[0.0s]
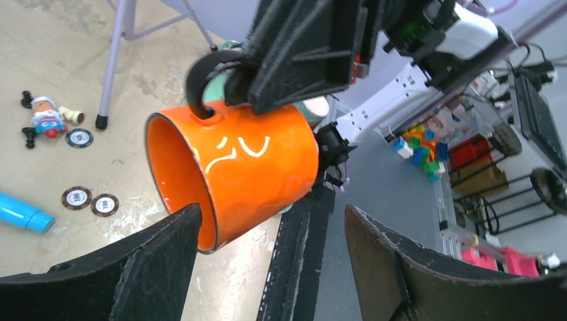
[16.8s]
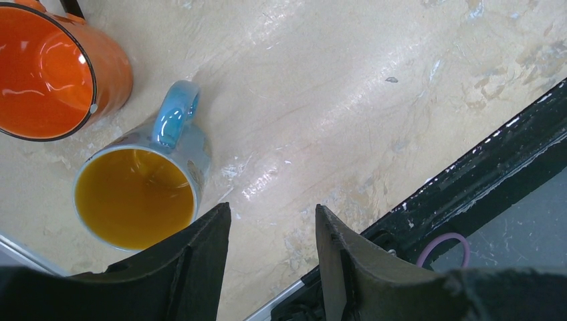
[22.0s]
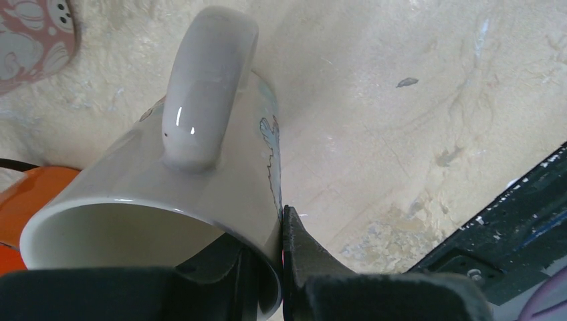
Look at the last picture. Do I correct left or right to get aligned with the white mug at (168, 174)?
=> Left
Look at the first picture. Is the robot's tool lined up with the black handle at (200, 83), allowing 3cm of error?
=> No
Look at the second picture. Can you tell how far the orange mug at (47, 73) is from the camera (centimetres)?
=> Approximately 26.0cm
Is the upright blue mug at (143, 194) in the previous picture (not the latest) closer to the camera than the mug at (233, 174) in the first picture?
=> No
